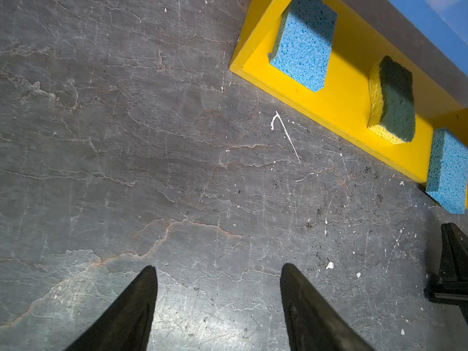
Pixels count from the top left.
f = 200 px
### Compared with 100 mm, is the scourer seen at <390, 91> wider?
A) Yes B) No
B

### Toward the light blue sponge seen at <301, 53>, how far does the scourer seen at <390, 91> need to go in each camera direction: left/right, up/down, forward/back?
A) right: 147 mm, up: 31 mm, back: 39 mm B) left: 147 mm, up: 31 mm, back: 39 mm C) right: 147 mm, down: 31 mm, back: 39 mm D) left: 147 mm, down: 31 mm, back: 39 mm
B

